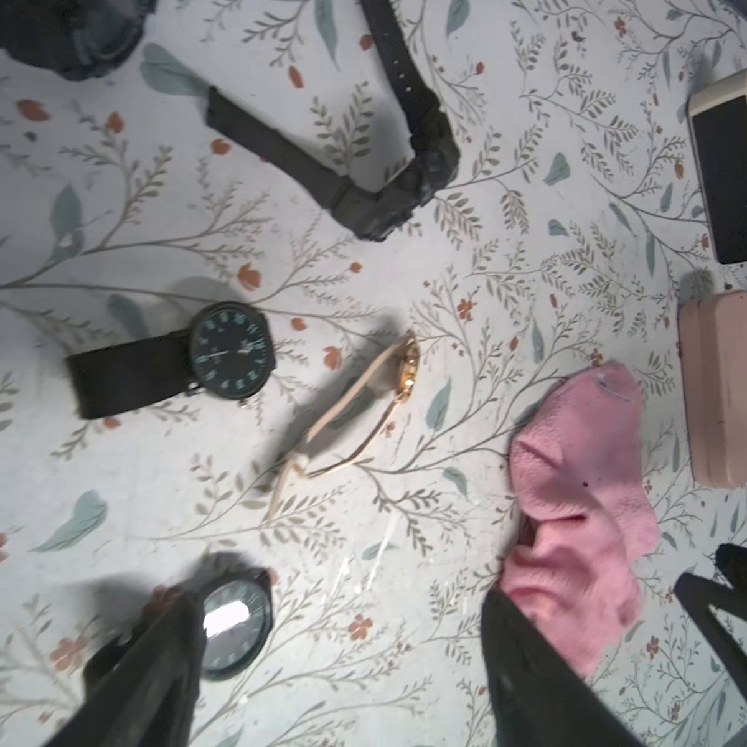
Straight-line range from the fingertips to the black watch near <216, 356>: 11 cm.
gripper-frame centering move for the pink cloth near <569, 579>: Right by 15 cm, down by 14 cm.
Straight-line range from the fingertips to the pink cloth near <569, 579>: 24 cm.
